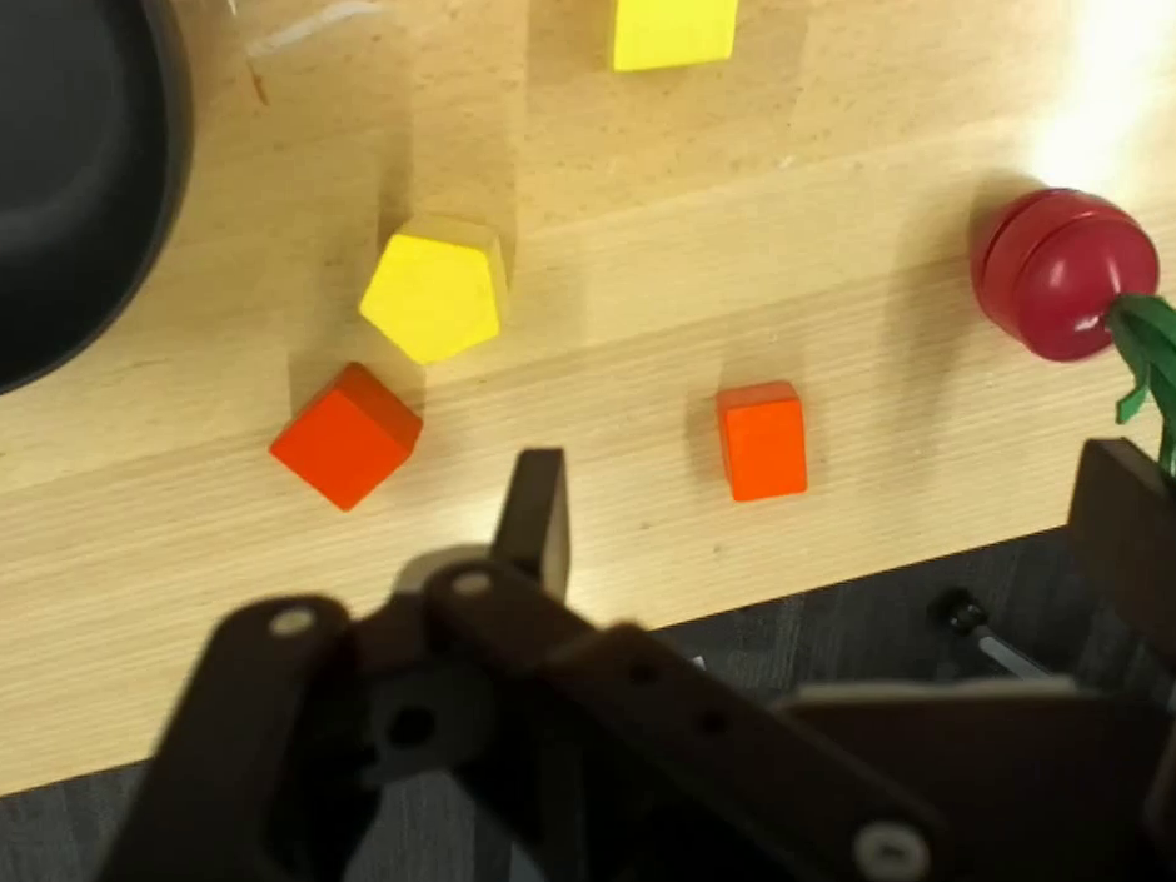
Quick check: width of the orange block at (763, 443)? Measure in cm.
3.1
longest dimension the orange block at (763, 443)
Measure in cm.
4.4
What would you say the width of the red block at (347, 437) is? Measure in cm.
4.4
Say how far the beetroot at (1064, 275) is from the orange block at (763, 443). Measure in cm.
11.6
